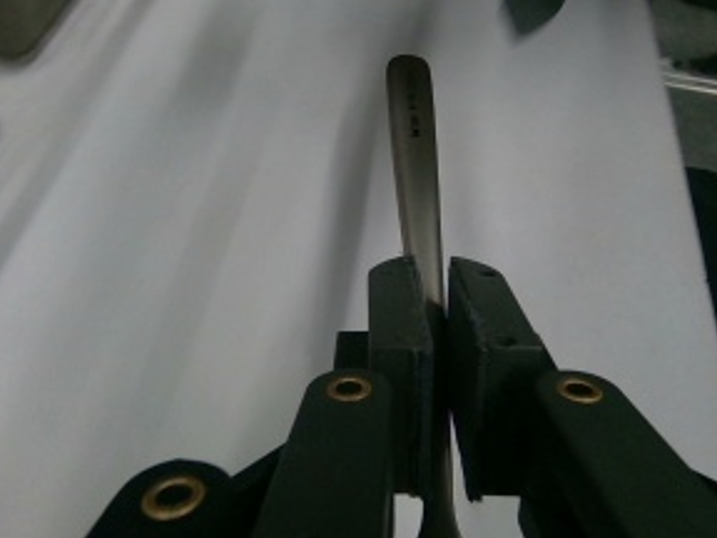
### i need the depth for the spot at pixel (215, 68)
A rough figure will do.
Estimated at 23 cm.

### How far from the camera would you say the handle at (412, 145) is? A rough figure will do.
I'd say 13 cm.

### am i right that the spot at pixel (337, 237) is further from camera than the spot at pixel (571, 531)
yes

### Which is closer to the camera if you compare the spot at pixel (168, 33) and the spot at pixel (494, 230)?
The spot at pixel (494, 230) is closer.

